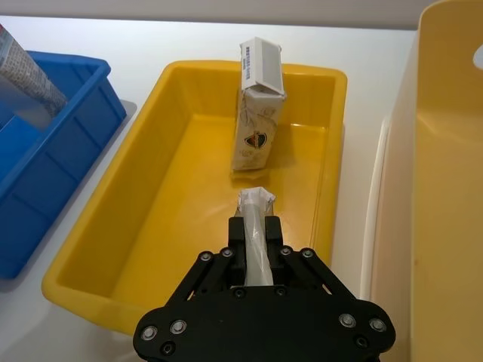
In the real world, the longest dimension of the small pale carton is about 115 mm.
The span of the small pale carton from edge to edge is 33 mm.
